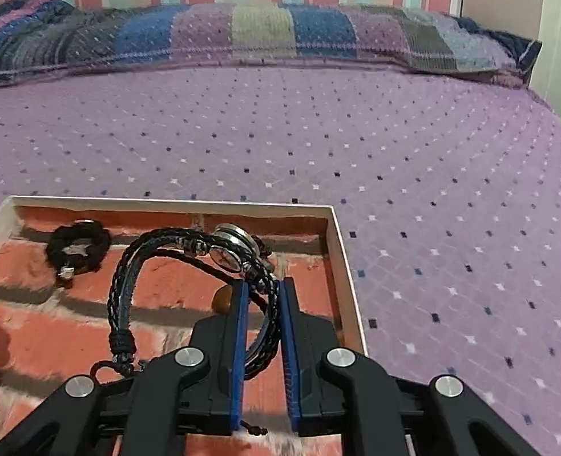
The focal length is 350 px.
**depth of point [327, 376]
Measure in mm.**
It's 73 mm away.

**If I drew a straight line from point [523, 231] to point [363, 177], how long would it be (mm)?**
About 207 mm.

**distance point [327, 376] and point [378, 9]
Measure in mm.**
roughly 1302 mm

